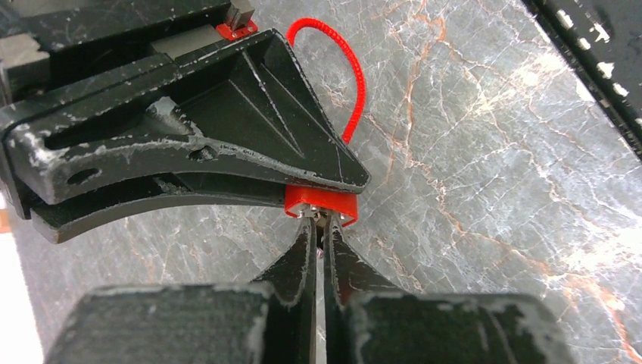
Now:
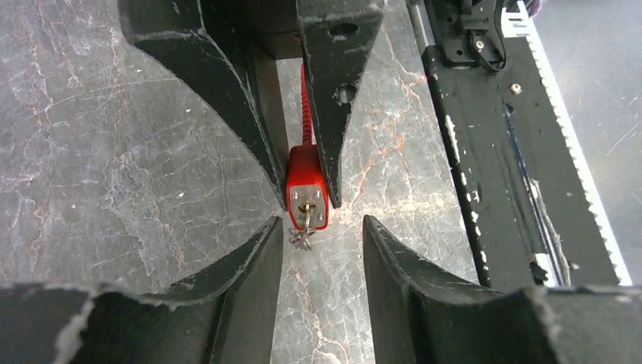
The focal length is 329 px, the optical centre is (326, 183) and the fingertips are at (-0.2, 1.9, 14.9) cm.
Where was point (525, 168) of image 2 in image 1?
out of view
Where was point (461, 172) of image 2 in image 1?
[557, 10]
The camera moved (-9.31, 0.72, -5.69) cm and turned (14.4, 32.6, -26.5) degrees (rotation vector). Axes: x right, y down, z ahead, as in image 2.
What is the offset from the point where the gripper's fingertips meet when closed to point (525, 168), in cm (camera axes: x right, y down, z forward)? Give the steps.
In image 1: out of view, so can't triangulate
Estimated depth ≈ 29.1 cm
Right of the camera ≈ 17.9 cm
Down from the camera ≈ -1.3 cm
Offset = (right, down, depth) - fingertips = (17.9, -1.3, 29.1) - (-0.2, 1.9, 14.9) = (18.1, -3.2, 14.2) cm
Between the fingers? no
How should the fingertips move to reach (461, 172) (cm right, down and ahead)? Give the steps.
In image 1: (557, 10)
Lens distortion: small
Corrected for the turn = (557, 10) rotated by (-14.4, -32.6, 26.5) degrees = (360, 180)
Shift in x = 360 - 461 = -101 px
Pixels from centre = 360 - 326 = 34 px
Depth = (focal length * move right - pixels from centre * move ahead) / shift = (329 * (-9.31) - 34 * (-5.69)) / (-101) = (-3062.99 - (-193.46)) / (-101) = -2869.53 / (-101) = 28.4 cm
Right of the camera ≈ 11.8 cm
Down from the camera ≈ -0.9 cm
Offset = (right, down, depth) - fingertips = (11.8, -0.9, 28.4) - (-0.2, 1.9, 14.9) = (12.0, -2.8, 13.5) cm
Between the fingers? no
